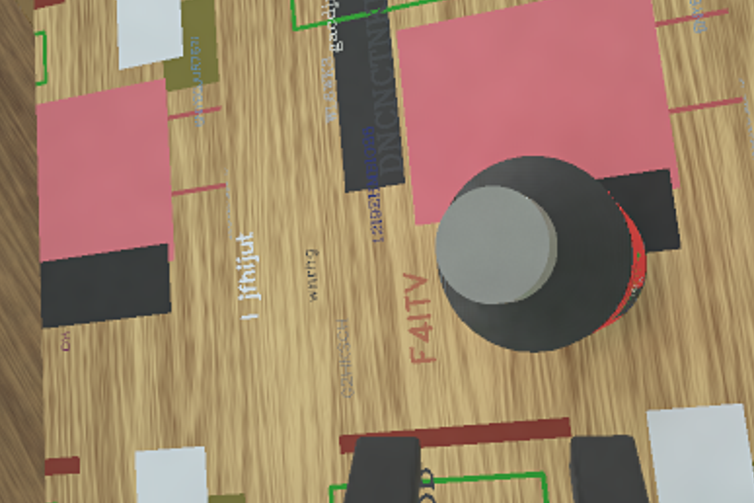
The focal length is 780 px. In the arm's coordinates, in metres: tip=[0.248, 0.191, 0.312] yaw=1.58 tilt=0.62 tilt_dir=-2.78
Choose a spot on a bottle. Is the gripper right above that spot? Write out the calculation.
Bottle: at (521, 254)
Going straight down, the gripper lands at: (619, 342)
Error right in the picture ≈ -0.010 m
Error up in the picture ≈ 0.033 m
Picture right, in the arm's axes = (cos(yaw), sin(yaw)) = (cos(1.58), sin(1.58)) = (-0.009, 1.000)
Picture up, in the arm's axes = (-sin(yaw), cos(yaw)) = (-1.000, -0.009)
Move = error right × picture right + error up × picture up = -0.010 × (-0.009, 1.000) + 0.033 × (-1.000, -0.009) = (-0.033, -0.010) m
Goal = tip + move = (0.248, 0.191) + (-0.033, -0.010) = (0.215, 0.181) m
Distance to move = √((-0.033)² + (-0.010)²) = 0.034 m
Lined up (within 0.02 m)? 0.034 ≥ 0.02, so no
